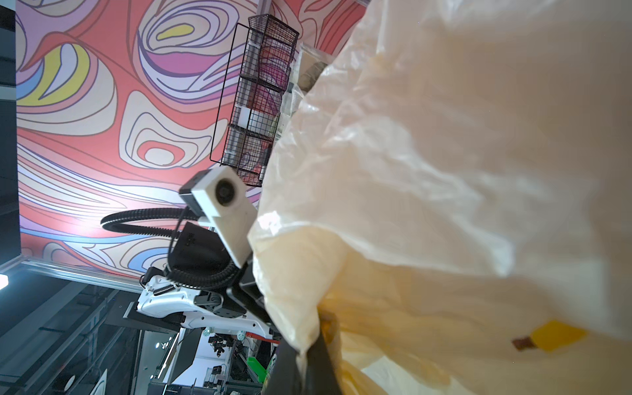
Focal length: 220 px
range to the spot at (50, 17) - 0.559 metres.
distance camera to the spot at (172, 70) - 0.622 metres.
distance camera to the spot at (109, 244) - 0.737 metres.
